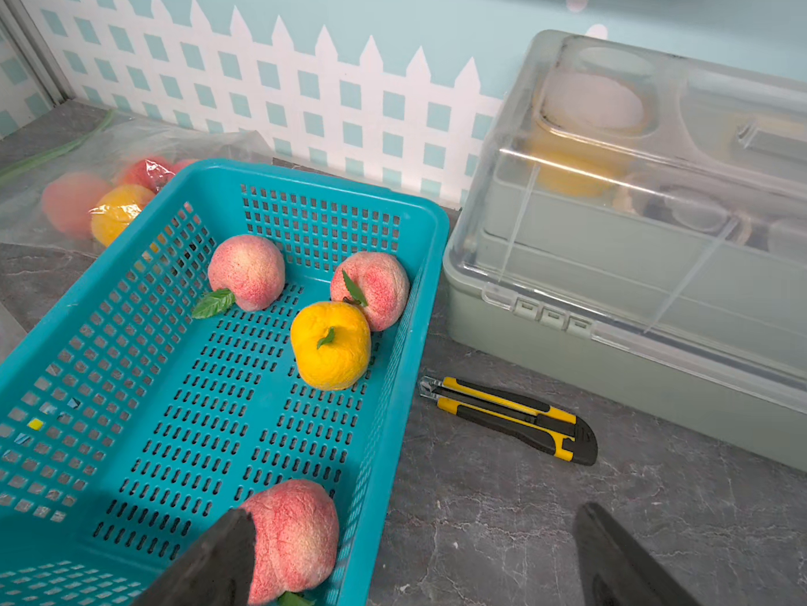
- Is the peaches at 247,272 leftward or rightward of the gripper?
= left
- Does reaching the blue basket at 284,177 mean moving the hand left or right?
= left
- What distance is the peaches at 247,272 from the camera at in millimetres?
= 368
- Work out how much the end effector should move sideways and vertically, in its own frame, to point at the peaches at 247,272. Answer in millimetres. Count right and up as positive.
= [-159, -39]
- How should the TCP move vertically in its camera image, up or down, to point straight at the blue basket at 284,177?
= up
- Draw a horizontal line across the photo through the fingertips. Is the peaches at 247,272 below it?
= no
